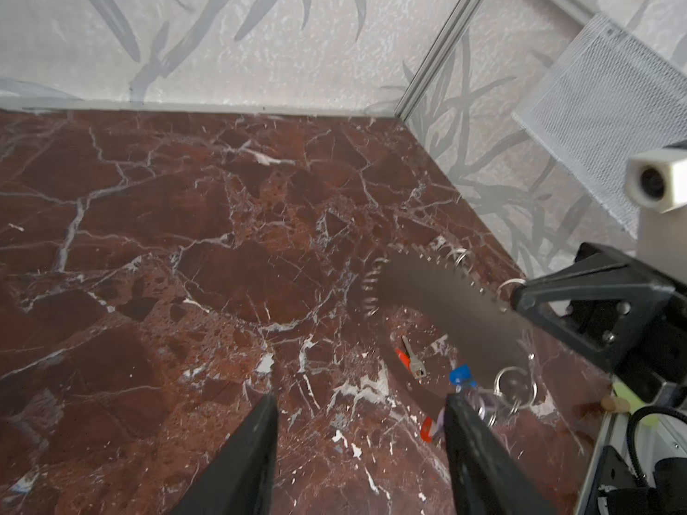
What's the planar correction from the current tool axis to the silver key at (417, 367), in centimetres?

Shift 7.6 cm to the right and 23.9 cm down.

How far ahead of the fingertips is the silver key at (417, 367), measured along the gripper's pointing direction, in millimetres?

Approximately 231 mm.

